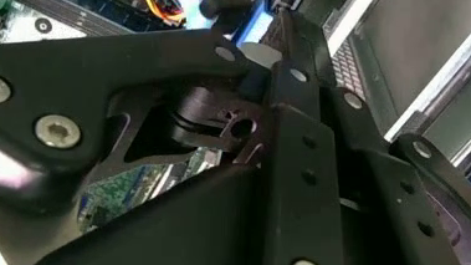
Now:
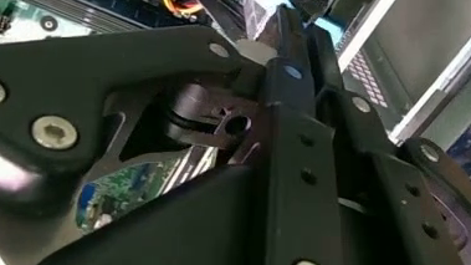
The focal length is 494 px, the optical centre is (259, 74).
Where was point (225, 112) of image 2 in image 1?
moved
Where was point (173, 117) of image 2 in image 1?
on the gripper
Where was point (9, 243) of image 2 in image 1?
on the gripper
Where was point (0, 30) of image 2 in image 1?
out of view
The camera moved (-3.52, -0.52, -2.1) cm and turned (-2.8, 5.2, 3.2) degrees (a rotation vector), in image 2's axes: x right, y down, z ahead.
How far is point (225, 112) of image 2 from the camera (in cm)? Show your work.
Match in image 1: it moved, so can't triangulate
Depth by eye ≈ 11.2 cm
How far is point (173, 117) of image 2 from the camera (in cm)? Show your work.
Match in image 1: it moves with the camera, so can't triangulate
Depth by eye ≈ 10.6 cm
